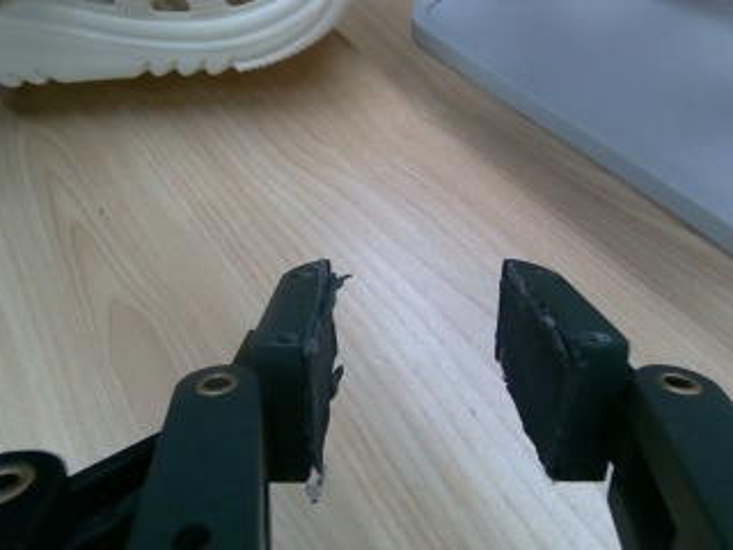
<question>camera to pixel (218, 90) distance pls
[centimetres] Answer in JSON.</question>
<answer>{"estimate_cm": 29.7}</answer>
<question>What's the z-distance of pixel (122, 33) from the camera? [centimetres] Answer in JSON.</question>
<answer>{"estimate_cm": 25.2}</answer>
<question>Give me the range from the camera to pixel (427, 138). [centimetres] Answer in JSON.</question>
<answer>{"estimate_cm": 25.4}</answer>
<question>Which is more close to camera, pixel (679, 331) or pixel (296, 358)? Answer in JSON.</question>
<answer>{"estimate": "pixel (296, 358)"}</answer>
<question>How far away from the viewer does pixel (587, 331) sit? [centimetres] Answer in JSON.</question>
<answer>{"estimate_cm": 7.4}</answer>
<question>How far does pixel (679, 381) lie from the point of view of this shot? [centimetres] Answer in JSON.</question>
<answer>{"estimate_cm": 6.9}</answer>
